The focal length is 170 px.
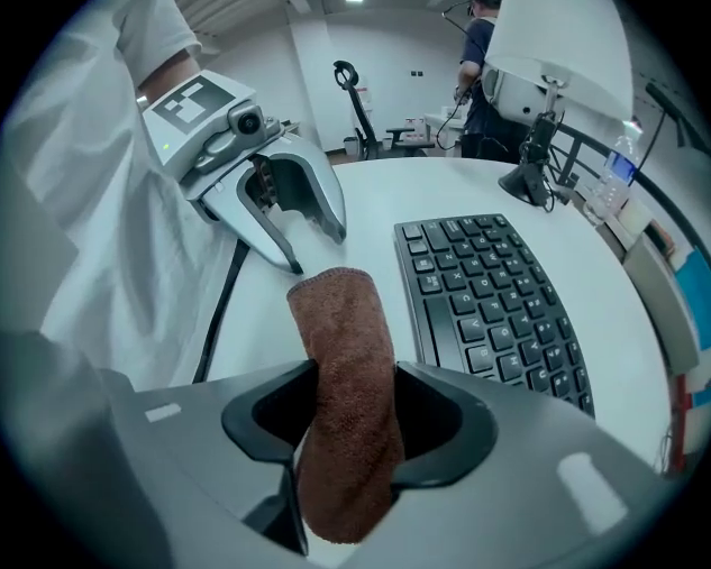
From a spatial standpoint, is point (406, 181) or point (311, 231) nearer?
point (311, 231)

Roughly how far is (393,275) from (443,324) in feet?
0.215

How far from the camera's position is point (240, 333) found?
0.148 meters

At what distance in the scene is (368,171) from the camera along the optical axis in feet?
0.980

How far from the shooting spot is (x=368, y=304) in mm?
112

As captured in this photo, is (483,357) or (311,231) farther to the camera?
(311,231)

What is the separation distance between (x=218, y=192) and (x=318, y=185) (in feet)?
0.261

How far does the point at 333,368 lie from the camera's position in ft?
0.310

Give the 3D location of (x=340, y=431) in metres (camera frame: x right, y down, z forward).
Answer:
(-0.008, 0.079, 0.075)

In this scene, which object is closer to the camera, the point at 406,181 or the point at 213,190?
the point at 213,190

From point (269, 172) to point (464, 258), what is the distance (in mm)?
188

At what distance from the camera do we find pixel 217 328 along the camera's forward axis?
15.5 centimetres

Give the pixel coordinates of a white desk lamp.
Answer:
(544, 76)

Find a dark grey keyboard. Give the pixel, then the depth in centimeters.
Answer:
(501,299), 10.4 centimeters

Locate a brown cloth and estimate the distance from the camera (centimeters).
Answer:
[343,378], 8.9 centimeters

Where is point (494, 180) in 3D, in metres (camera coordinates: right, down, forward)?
(0.269, -0.200, 0.240)

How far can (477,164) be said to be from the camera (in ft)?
0.932

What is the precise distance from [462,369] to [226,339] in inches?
8.16

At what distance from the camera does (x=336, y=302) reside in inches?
4.40

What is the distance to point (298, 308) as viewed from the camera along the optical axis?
0.120 m
